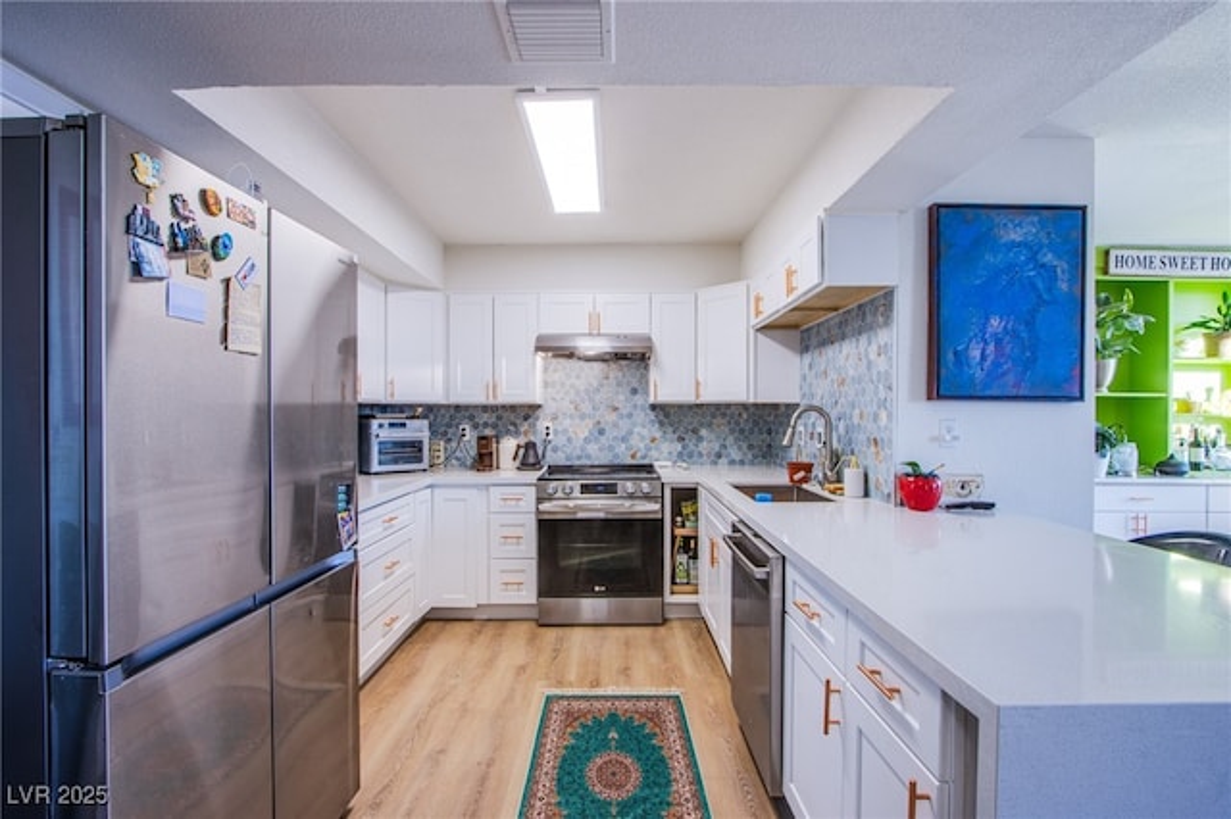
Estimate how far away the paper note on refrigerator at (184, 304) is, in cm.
99.6
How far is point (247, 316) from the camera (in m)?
1.14
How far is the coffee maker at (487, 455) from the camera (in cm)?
350.8
